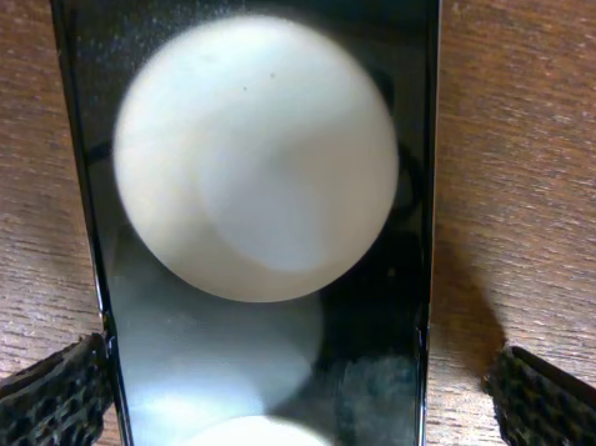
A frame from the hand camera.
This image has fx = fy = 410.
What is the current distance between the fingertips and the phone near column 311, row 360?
The fingertips are 0.6 centimeters from the phone near column 311, row 360.
